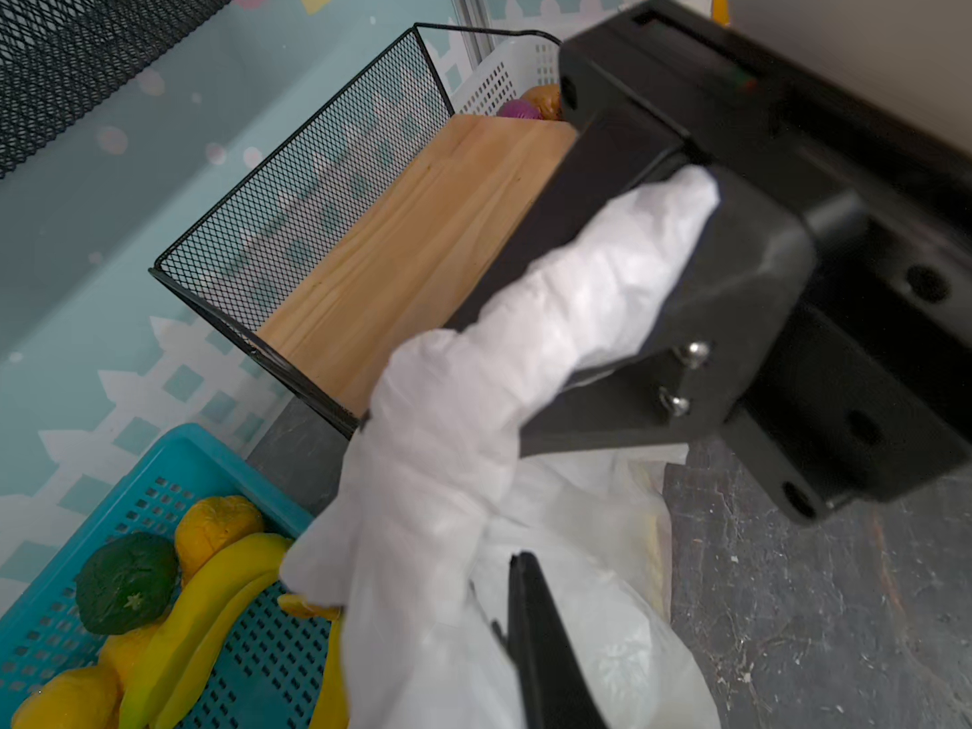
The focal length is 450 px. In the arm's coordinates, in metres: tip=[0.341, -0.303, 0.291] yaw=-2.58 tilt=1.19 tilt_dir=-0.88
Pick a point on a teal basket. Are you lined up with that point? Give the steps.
Teal basket: at (258, 699)
Going straight down, the gripper lands at: (611, 681)
Offset right in the image ≈ -0.276 m
Offset up in the image ≈ -0.003 m
Image right, in the arm's axes = (cos(yaw), sin(yaw)) = (cos(-2.58), sin(-2.58)) = (-0.846, -0.533)
Image up, in the arm's axes = (-sin(yaw), cos(yaw)) = (0.533, -0.846)
Move = offset right × image right + offset up × image up = -0.276 × (-0.846, -0.533) + (-0.003) × (0.533, -0.846) = (0.232, 0.150) m
Target = tip + move = (0.341, -0.303) + (0.232, 0.150) = (0.573, -0.153) m
Length of the move = √(0.232² + 0.150²) = 0.276 m
Lined up (within 0.02 m)? 0.276 ≥ 0.02, so no
